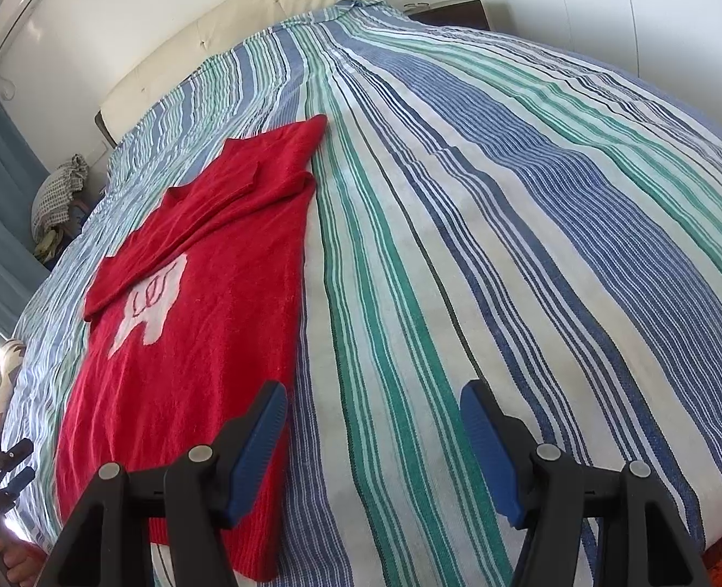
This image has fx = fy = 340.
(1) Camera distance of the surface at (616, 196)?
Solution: Estimated at 14.2 centimeters.
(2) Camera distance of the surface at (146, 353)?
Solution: Estimated at 22.6 centimeters.
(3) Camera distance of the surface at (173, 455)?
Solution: Estimated at 15.5 centimeters.
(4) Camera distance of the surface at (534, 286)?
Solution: Estimated at 14.1 centimeters.
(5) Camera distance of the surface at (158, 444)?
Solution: Estimated at 16.6 centimeters.
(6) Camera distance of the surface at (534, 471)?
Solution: Estimated at 6.4 centimeters.
